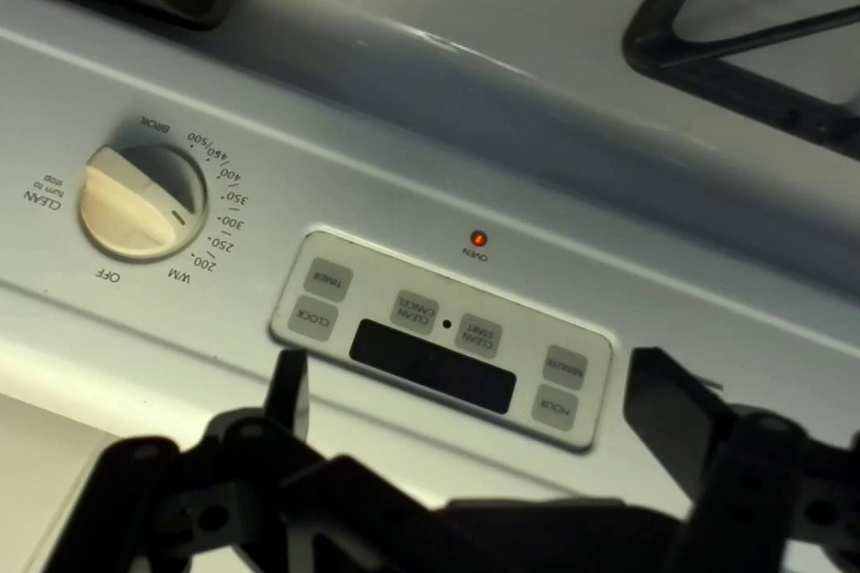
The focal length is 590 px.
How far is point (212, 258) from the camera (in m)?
0.252
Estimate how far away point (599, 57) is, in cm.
34.4
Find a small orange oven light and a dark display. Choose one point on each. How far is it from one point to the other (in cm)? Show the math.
Small orange oven light: pixel (478, 238), depth ≈ 26.9 cm
Dark display: pixel (433, 365), depth ≈ 25.4 cm
Gap in the image plane ≈ 6.0 cm
Depth gap = 26.9 − 25.4 = 1.5 cm
Distance = √(gap in the image plane² + depth gap²) = √(6.0² + 1.5²) = 6.2 cm
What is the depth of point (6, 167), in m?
0.252
